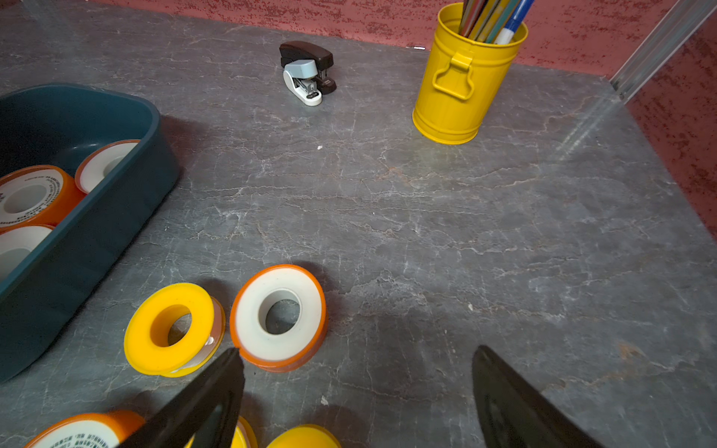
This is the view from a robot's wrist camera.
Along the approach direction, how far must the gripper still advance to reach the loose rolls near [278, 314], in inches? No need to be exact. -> 4 in
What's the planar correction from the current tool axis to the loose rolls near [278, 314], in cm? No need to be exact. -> 6 cm to the left, 7 cm down
